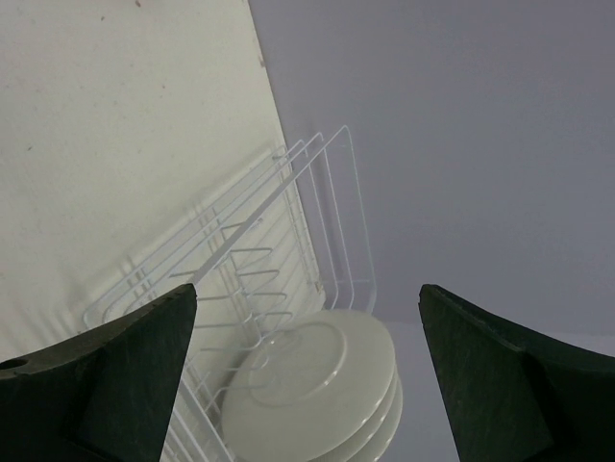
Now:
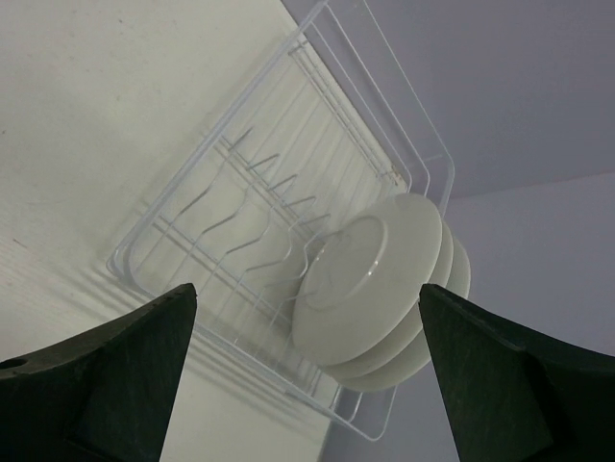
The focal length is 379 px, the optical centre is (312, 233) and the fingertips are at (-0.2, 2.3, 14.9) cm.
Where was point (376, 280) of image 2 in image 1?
[334, 388]
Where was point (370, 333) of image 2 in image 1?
[324, 439]
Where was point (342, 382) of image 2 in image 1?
out of view
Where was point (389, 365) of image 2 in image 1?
out of view
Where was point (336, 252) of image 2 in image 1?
[286, 351]
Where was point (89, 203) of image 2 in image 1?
[80, 244]
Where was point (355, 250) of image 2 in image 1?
[308, 354]
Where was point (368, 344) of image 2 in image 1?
[322, 449]
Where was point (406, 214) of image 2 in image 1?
[363, 329]
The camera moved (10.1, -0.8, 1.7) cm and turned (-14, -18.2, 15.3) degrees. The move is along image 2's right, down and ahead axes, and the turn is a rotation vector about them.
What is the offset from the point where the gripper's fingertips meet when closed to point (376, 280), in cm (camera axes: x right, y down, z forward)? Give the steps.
Match in image 1: (334, 388)
Lens distortion: small
With the camera's turn undone = (334, 388) rotated by (14, 18.2, -15.3) degrees = (485, 269)
Parallax in x = 485 - 376 = 109 px
Pixels from centre = 485 - 312 = 173 px
Depth = (focal length · move right - pixels from centre · move ahead) / parallax = (379 · 10.1 - 173 · 1.7) / 109 = (3827.9 - 294.1) / 109 = 3533.8 / 109 = 32.4 cm
Right of the camera = (x - centre x) · depth / focal length = (376 - 312) · 32.4 / 379 = 5.5 cm
Down from the camera = (y - centre y) · depth / focal length = (280 - 233) · 32.4 / 379 = 4.0 cm
Offset = (right, down, depth) - fingertips = (5.5, 4.0, 32.4) - (-0.2, 2.3, 14.9) = (5.7, 1.7, 17.5) cm
Would closing now pinch that exact spot? no
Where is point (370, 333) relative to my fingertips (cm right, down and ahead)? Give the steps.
Match in image 1: (324, 439)
Lens distortion: small
With the camera's turn undone = (324, 439) rotated by (14, 18.2, -15.3) degrees = (485, 317)
Parallax in x = 485 - 370 = 115 px
Pixels from centre = 485 - 312 = 173 px
Depth = (focal length · move right - pixels from centre · move ahead) / parallax = (379 · 10.1 - 173 · 1.7) / 115 = (3827.9 - 294.1) / 115 = 3533.8 / 115 = 30.7 cm
Right of the camera = (x - centre x) · depth / focal length = (370 - 312) · 30.7 / 379 = 4.7 cm
Down from the camera = (y - centre y) · depth / focal length = (333 - 233) · 30.7 / 379 = 8.1 cm
Offset = (right, down, depth) - fingertips = (4.7, 8.1, 30.7) - (-0.2, 2.3, 14.9) = (4.9, 5.8, 15.8) cm
Would closing now pinch that exact spot? no
